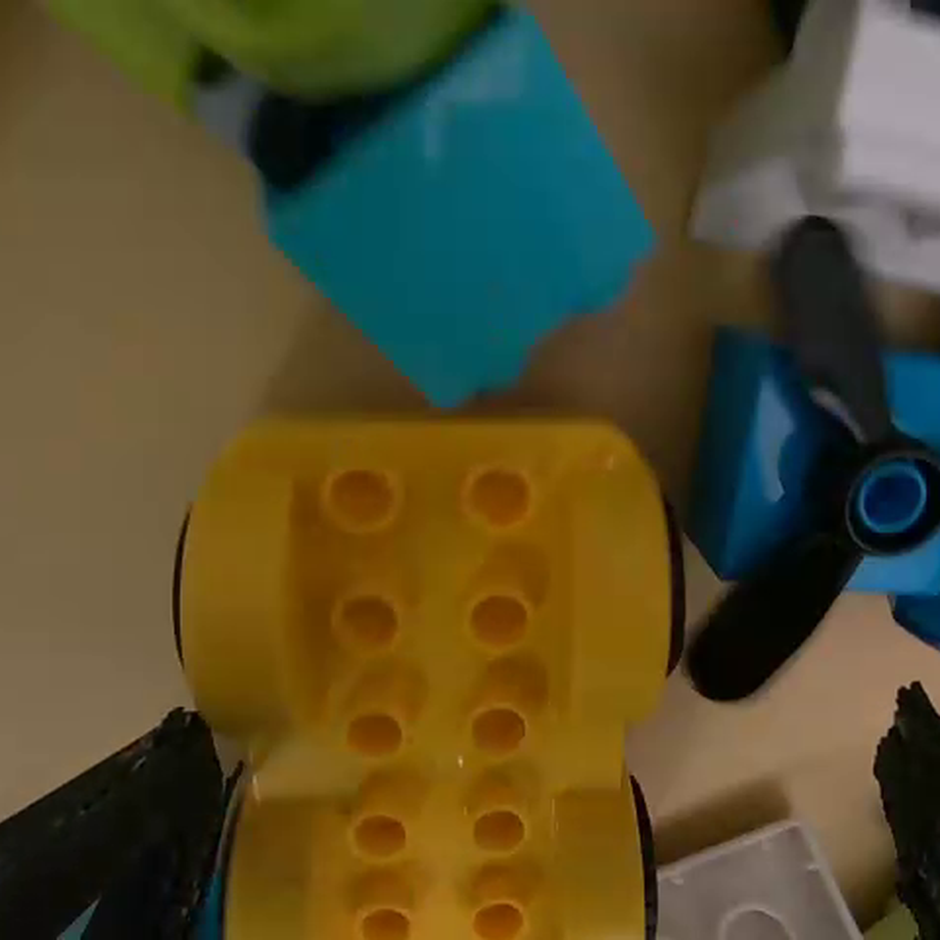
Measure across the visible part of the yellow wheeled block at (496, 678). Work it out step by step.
Physical size ~ 5.3 cm
Endpoints: (188, 678), (664, 678)
Size in pixels = 664 - 188 = 476 px
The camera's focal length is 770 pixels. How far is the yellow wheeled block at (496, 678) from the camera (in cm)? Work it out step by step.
Distance from the camera = focal length * physical size / size in pixels = 770 * 5.3 / 476 = 8.6 cm
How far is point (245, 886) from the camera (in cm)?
9.1
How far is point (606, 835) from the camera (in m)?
0.10
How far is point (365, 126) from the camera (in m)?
0.07
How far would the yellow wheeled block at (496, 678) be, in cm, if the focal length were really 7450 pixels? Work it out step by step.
Distance from the camera = focal length * physical size / size in pixels = 7450 * 5.3 / 476 = 83.0 cm
